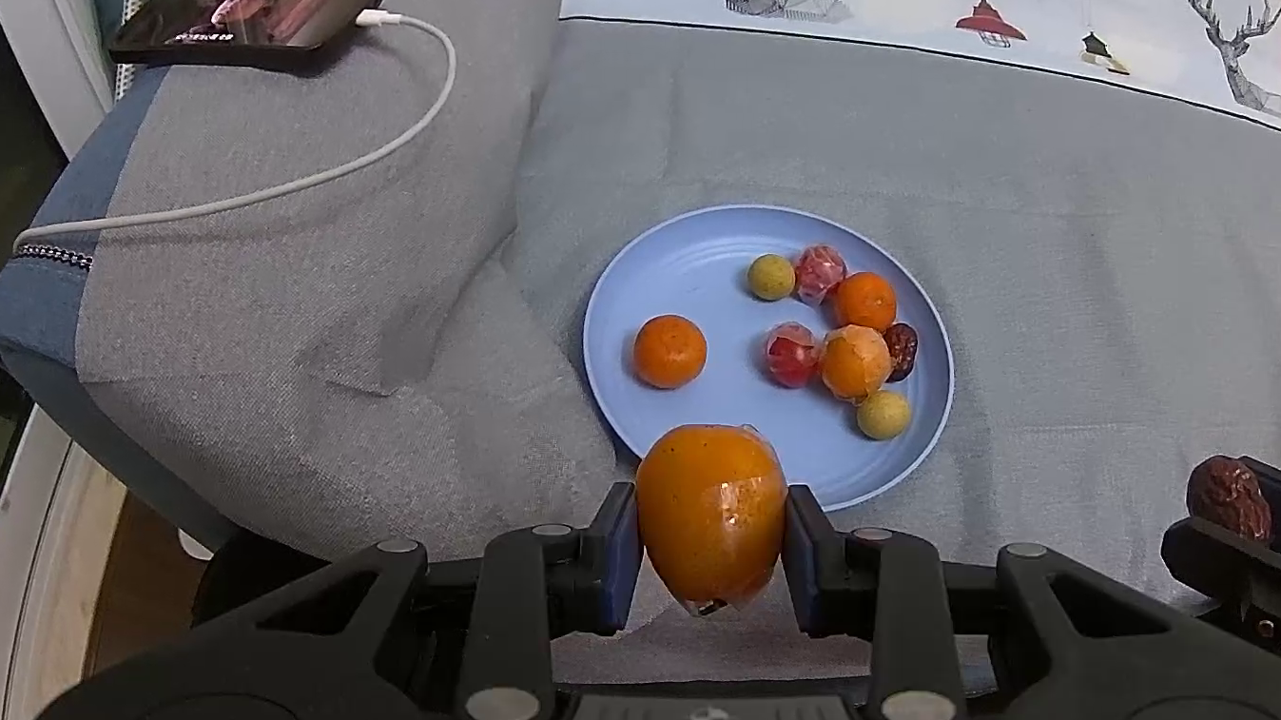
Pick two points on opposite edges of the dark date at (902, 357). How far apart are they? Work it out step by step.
Physical size ≈ 3.3 cm
Opposite edges: (899, 321), (904, 379)
Apparent size = √((904 - 899)² + (379 - 321)²) = 58 px
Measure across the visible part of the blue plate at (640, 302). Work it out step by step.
Physical size ≈ 20.1 cm
Opposite edges: (589, 296), (953, 400)
Apparent size = √((953 - 589)² + (400 - 296)²) = 379 px
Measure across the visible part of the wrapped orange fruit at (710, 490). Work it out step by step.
Physical size ≈ 3.8 cm
Opposite edges: (710, 425), (710, 610)
Apparent size = 610 - 425 = 185 px
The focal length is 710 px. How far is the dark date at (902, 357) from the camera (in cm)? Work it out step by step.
Distance = focal length · physical size / apparent size = 710 · 3.3 / 58 = 40.4 cm
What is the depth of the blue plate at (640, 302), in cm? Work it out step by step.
Distance = focal length · physical size / apparent size = 710 · 20.1 / 379 = 37.7 cm
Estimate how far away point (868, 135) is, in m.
0.524
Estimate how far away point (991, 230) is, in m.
0.472
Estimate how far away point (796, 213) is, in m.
0.425
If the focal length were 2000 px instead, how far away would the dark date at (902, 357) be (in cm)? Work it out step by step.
Distance = focal length · physical size / apparent size = 2000 · 3.3 / 58 = 113.8 cm
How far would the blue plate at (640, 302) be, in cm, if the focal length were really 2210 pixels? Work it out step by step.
Distance = focal length · physical size / apparent size = 2210 · 20.1 / 379 = 117.2 cm
